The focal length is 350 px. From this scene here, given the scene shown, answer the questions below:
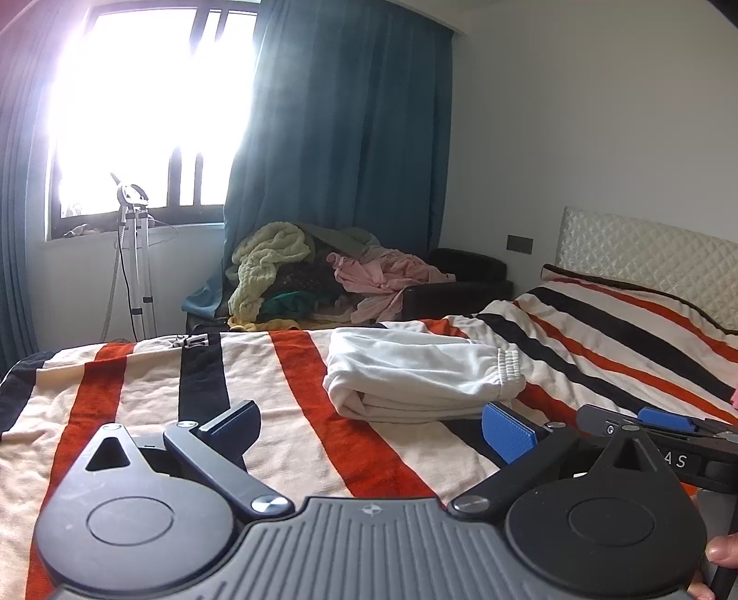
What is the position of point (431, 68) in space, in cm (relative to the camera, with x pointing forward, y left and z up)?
(188.0, -40.4, 175.0)

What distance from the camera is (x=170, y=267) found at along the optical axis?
157.8 cm

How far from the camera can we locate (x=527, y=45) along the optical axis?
1393 millimetres

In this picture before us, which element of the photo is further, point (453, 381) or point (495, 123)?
point (495, 123)

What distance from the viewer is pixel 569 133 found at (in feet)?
4.394

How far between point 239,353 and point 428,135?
1984mm

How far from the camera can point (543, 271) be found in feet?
4.583

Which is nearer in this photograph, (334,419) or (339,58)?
(334,419)

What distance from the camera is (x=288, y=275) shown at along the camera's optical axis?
150.7 centimetres

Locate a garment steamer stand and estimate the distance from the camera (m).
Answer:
(134, 259), 1.379 m

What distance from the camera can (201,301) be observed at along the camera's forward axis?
5.013 ft

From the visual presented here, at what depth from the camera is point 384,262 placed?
1.707 meters

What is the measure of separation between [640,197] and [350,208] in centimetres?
157.2

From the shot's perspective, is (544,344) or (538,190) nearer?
(544,344)

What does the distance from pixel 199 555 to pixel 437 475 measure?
17.34 inches

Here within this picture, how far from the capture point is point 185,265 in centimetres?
161.9

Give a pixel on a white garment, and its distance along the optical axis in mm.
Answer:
(415, 379), 549 mm

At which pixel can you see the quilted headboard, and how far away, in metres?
(646, 263), 1.066 metres

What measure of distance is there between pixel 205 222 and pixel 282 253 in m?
0.572

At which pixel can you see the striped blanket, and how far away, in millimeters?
(139, 393), 529 millimeters

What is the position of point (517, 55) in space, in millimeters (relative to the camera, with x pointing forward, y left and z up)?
(1472, -877, 1613)
